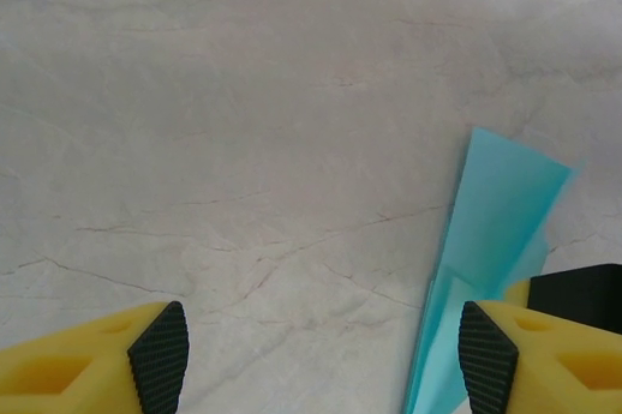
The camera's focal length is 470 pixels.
How much do the fingers need to go left or right to get in line with the paper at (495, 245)? (Unit: cm) A rough figure will do.
Answer:
11 right
fingertips to the paper, forward component along the gripper's pointing direction only? (Unit: cm) A rough figure will do.
Answer:
17
